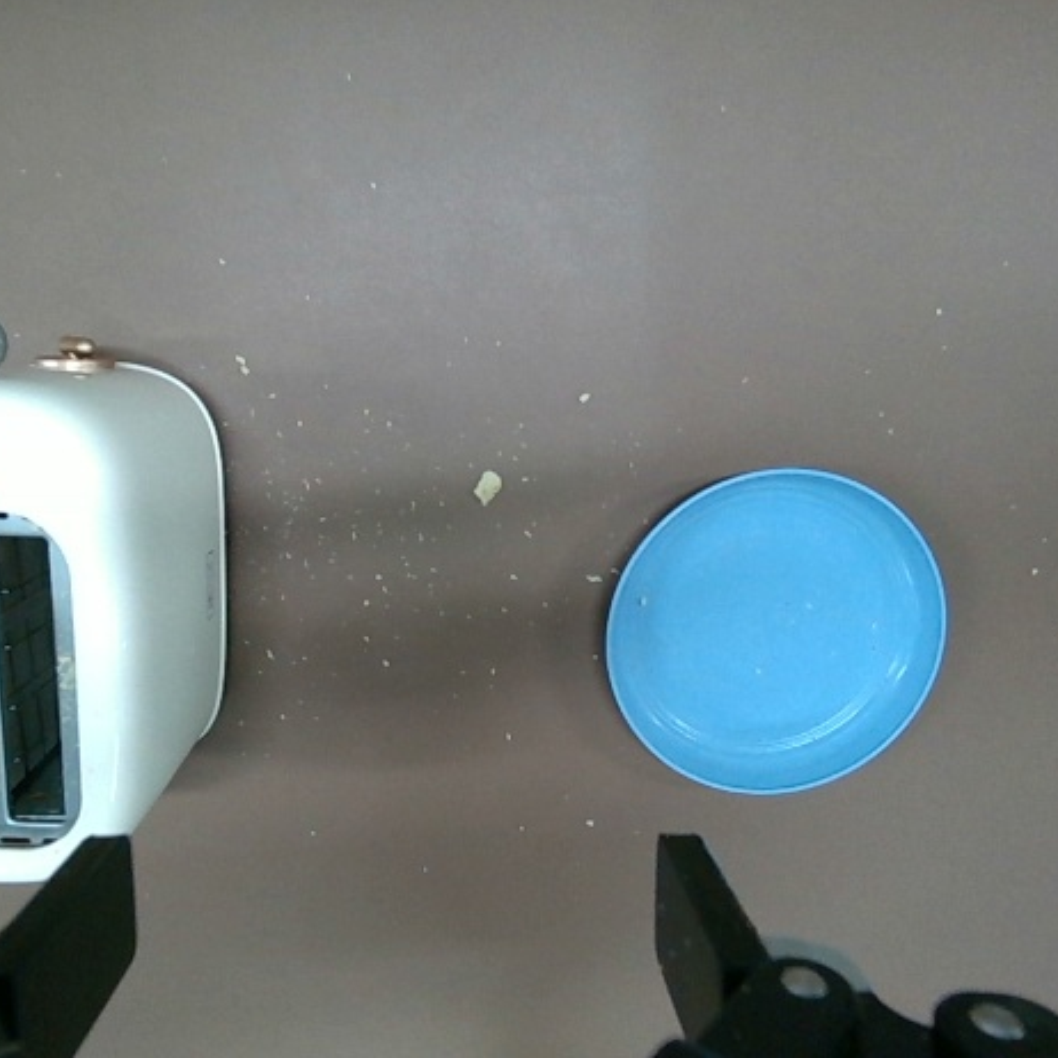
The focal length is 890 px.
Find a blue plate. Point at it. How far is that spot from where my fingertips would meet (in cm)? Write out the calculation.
Where the fingertips would meet: pixel (398, 853), depth ≈ 16.4 cm
Blue plate: pixel (775, 630), depth ≈ 53.2 cm
Ahead = object depth - fingertip depth = 53.2 - 16.4 = 36.8 cm
Right of the fingertips ≈ 20.3 cm
Down from the fingertips ≈ 0.6 cm
Straight-line distance = √(ahead² + right² + down²) = √(36.8² + 20.3² + 0.6²) = 42.0 cm
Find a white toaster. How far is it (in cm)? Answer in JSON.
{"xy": [138, 555], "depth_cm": 38.3}
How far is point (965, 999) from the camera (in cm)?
9.9
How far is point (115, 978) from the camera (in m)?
0.140
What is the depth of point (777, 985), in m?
0.104
